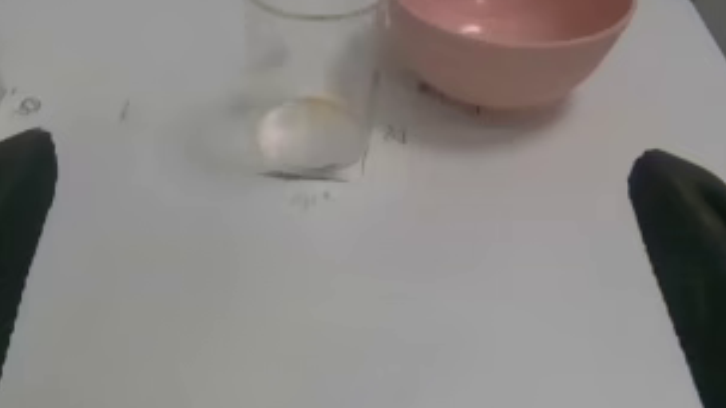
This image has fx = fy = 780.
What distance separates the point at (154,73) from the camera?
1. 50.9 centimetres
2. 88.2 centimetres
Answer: 1
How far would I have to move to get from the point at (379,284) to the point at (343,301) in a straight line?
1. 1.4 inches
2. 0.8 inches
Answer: 2
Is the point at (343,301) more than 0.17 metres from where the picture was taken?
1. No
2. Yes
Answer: 2
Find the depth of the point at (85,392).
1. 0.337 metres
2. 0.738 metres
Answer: 1
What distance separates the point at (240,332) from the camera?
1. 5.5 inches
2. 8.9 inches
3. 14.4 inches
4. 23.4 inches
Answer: 3
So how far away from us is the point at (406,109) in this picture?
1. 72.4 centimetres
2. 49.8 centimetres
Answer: 2
